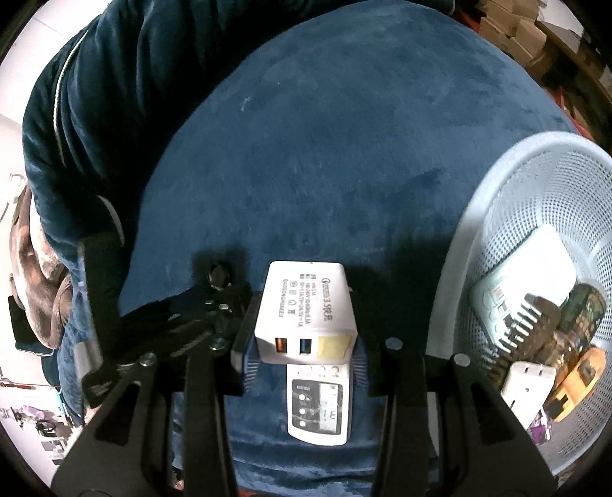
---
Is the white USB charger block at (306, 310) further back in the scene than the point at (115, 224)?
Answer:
No.
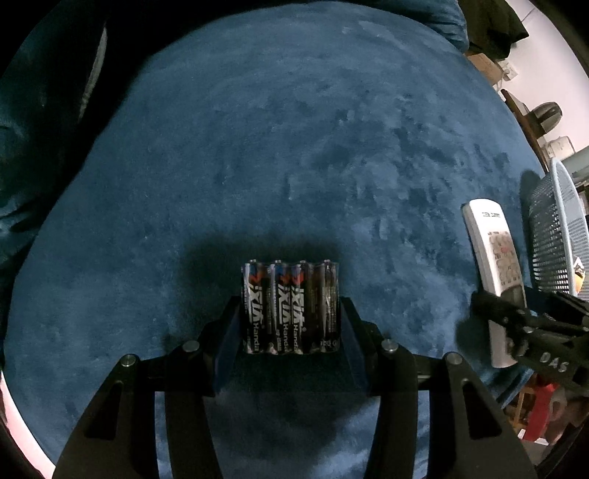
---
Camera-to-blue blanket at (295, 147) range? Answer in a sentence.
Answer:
Along the camera's viewing axis, the blue blanket at (295, 147) is 13.9 cm out.
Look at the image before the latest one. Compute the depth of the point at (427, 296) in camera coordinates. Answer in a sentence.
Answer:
The estimated depth of the point at (427, 296) from the camera is 15.7 cm.
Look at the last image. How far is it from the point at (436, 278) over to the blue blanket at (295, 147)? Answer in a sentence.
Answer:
The actual distance between the point at (436, 278) and the blue blanket at (295, 147) is close to 12.9 cm.
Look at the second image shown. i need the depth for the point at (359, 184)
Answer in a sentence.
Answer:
The point at (359, 184) has a depth from the camera of 13.9 cm.
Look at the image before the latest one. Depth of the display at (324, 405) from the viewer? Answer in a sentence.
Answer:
The camera sees the display at (324, 405) at a depth of 15.5 cm.
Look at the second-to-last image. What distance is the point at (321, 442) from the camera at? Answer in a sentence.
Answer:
The point at (321, 442) sits 14.5 cm from the camera.
